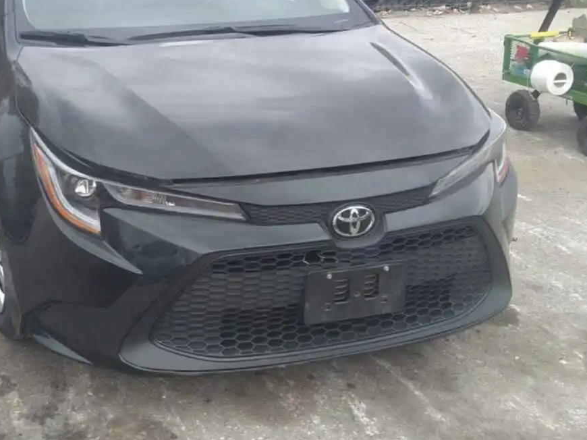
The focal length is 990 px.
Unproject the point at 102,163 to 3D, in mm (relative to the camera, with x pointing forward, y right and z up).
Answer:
(2955, -581, 170)

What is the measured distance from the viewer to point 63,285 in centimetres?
302

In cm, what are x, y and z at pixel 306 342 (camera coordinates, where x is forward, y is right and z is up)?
(314, 4, -38)

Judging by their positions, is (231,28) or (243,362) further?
(231,28)

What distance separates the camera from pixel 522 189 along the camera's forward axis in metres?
5.63

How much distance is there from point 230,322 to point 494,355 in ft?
3.94

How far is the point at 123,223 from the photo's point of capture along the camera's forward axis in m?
2.92

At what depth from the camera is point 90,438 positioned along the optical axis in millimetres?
3114

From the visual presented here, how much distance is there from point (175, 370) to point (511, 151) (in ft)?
12.4

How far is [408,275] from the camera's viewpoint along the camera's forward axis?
10.4 feet

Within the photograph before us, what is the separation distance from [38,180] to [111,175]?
29 centimetres

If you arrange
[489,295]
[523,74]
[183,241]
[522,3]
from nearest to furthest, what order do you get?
[183,241] < [489,295] < [523,74] < [522,3]

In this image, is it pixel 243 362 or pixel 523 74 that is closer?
pixel 243 362

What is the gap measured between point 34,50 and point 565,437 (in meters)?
2.26

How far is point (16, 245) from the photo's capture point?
3184mm

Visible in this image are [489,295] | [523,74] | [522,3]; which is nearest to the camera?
[489,295]

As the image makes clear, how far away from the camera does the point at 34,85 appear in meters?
3.31

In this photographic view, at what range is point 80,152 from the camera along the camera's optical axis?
2996 mm

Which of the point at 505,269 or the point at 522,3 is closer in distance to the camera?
the point at 505,269

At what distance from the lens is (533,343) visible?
12.7 ft

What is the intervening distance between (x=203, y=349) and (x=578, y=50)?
150 inches

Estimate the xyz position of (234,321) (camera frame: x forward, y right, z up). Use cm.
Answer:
(303, -18, -31)

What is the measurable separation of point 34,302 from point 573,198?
334 cm
